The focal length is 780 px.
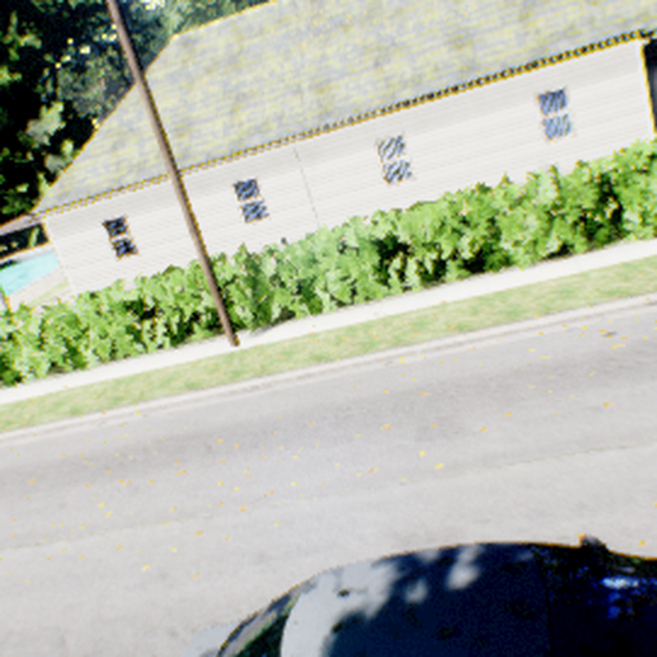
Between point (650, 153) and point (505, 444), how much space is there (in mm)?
8154

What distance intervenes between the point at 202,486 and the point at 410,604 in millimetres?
6724

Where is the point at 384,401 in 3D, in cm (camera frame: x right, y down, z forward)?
(87, 115, 1219)

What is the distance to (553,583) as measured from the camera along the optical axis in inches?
195

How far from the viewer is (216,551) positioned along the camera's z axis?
9.41 meters

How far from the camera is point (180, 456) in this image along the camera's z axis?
12428 mm

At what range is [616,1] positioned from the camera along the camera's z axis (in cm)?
2368

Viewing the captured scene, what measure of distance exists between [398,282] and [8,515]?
899 centimetres

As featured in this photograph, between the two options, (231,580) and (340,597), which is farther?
(231,580)

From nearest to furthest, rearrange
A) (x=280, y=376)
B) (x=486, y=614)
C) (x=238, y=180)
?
(x=486, y=614) < (x=280, y=376) < (x=238, y=180)

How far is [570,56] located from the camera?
2278 cm

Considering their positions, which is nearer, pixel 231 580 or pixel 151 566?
pixel 231 580

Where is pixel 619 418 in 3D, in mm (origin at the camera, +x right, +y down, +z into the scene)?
(3586, 1116, 9654)

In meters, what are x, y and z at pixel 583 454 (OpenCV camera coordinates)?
(2.97, 1.48, 9.12)

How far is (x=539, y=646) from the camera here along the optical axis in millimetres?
4399

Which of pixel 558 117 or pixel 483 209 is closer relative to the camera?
pixel 483 209

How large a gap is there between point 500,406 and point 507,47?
1632 centimetres

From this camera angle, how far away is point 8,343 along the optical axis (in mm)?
18827

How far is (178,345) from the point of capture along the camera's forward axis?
18336 mm

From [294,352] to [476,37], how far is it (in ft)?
46.4

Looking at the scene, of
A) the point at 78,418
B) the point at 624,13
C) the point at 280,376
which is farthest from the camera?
the point at 624,13

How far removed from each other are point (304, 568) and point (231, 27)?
2476 cm

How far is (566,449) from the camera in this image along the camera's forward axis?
9.32 meters
